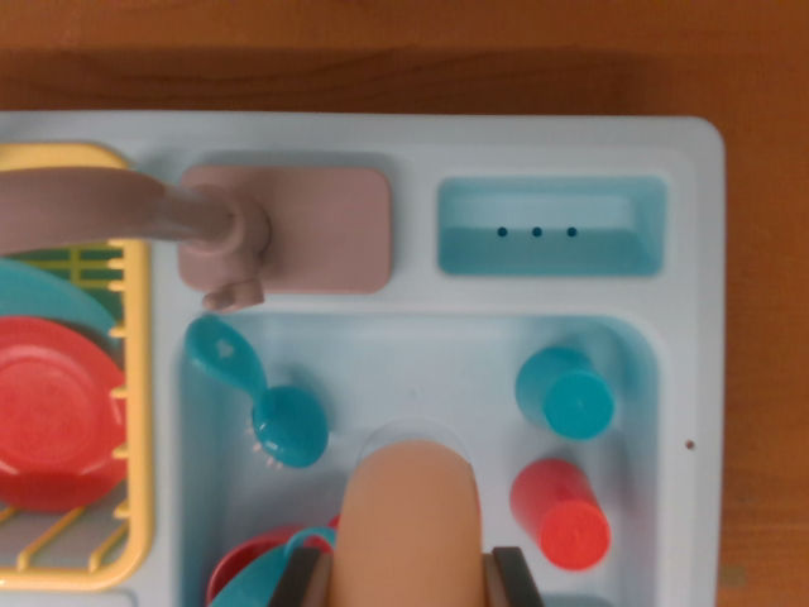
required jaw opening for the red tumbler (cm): 3.4
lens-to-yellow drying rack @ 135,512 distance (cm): 32.0
